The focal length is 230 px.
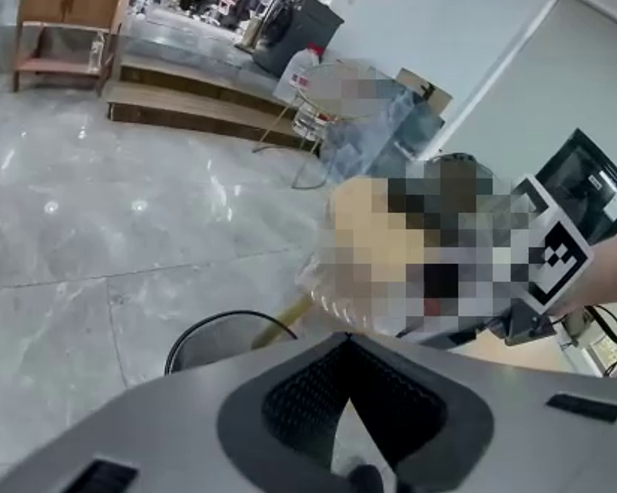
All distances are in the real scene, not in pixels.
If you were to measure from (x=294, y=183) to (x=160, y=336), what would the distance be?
1043 mm

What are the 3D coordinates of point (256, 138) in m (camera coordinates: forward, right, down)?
(1.461, -0.373, -0.729)

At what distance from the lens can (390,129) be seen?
1.25 metres

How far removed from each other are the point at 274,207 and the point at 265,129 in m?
0.70

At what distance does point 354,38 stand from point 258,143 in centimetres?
182.9

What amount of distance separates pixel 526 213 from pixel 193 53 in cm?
211.2

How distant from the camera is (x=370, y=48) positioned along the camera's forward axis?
5.764ft

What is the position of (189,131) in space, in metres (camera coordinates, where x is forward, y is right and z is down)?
(1.188, -0.718, -0.649)

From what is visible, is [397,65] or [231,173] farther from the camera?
[397,65]

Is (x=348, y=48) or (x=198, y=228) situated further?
(x=348, y=48)

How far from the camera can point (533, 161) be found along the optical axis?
3.540 ft

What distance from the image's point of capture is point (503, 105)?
114.5 cm

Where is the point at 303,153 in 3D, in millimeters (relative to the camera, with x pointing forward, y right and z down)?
(1713, -57, -733)

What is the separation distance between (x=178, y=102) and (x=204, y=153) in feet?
1.34

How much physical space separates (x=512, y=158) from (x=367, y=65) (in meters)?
1.67

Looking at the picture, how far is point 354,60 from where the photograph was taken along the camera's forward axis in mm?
1928

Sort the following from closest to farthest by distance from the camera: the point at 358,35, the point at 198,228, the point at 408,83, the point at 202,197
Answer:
1. the point at 198,228
2. the point at 202,197
3. the point at 408,83
4. the point at 358,35

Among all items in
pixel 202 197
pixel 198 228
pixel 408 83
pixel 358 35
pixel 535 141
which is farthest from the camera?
pixel 358 35

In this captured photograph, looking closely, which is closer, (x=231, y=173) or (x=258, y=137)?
(x=231, y=173)

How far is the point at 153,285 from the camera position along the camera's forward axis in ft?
2.01

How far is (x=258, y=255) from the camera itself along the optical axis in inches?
34.23

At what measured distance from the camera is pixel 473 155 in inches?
55.43

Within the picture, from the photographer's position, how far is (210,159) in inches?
43.81
